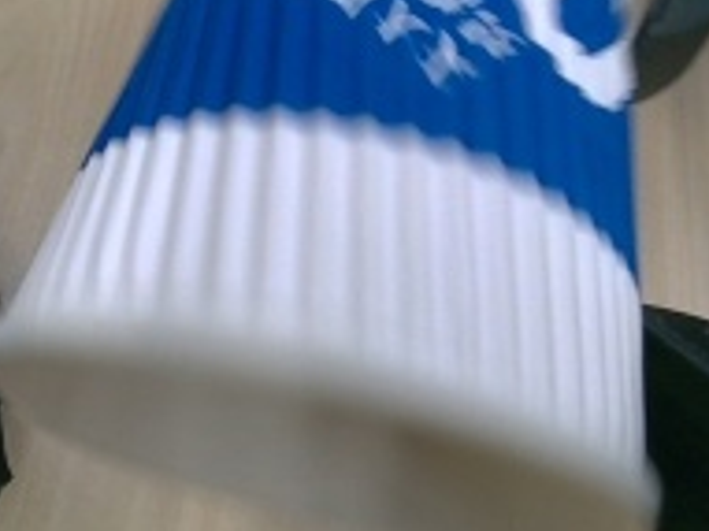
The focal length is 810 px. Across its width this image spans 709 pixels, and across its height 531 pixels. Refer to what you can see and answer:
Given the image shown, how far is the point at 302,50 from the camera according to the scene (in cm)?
6.7

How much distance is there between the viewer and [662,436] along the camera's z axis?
8.0cm

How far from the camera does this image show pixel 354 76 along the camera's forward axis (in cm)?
6.6

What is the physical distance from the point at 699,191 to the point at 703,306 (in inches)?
1.59

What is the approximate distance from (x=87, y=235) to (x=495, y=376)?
0.033 m

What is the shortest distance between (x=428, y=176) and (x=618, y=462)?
1.13 inches

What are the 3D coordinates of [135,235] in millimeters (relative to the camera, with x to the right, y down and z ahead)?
(-17, -2, 60)

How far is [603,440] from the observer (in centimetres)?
6.7

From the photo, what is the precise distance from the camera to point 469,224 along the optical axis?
0.202 ft

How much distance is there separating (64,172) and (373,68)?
7.06 inches

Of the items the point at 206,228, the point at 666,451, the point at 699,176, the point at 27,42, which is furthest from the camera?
the point at 699,176

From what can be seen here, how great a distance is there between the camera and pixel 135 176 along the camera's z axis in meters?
0.064

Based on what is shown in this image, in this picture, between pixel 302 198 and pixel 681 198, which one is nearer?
pixel 302 198

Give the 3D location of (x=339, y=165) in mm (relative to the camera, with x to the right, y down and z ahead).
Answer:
(-1, -7, 61)

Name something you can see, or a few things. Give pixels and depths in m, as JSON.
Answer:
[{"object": "cup", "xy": [369, 228], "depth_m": 0.059}]

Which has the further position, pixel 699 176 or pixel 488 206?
pixel 699 176

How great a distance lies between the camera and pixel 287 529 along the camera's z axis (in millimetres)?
189

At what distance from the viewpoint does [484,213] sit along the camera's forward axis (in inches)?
2.47
